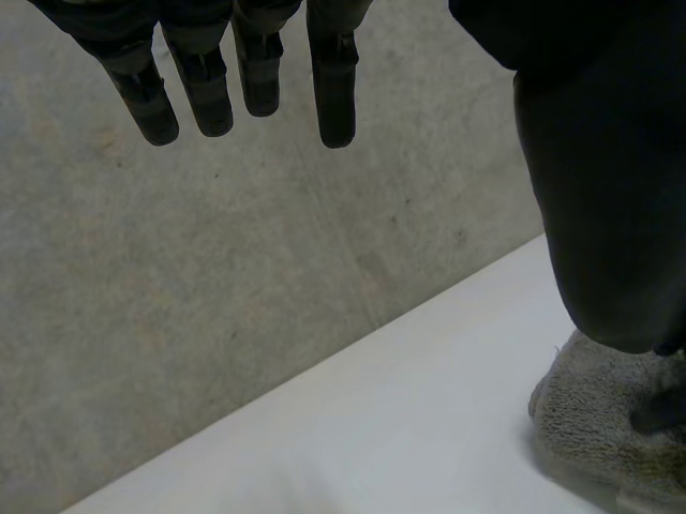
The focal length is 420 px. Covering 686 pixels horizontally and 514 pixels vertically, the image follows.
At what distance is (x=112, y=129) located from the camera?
1.770 feet

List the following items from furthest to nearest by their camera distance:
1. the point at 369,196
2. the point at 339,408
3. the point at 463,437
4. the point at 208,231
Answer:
1. the point at 369,196
2. the point at 208,231
3. the point at 339,408
4. the point at 463,437

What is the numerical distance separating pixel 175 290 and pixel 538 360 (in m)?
0.462

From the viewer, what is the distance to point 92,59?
0.529 m

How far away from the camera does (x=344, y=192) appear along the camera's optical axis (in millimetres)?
664

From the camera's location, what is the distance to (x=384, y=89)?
686 millimetres

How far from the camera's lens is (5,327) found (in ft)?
1.648

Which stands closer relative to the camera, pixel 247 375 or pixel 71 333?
pixel 71 333

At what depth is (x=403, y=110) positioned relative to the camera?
2.298 ft

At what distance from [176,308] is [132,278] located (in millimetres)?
69

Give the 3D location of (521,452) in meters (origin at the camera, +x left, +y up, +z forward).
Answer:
(-0.144, -0.156, 0.339)

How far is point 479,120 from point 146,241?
23.35 inches

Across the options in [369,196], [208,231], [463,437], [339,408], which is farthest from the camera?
[369,196]

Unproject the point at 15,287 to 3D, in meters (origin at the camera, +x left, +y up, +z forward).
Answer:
(0.398, -0.033, 0.505)

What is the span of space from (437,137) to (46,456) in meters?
0.733

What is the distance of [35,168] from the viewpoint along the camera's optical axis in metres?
0.509

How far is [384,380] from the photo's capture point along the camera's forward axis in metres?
0.522

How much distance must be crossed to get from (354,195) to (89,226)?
372 millimetres

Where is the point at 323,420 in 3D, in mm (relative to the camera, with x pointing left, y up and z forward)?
(24, -186, 489)

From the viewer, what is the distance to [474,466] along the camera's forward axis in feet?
1.115

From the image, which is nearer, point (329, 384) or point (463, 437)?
point (463, 437)

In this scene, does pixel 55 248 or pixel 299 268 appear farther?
pixel 299 268

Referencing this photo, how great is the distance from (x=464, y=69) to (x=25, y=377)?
810mm
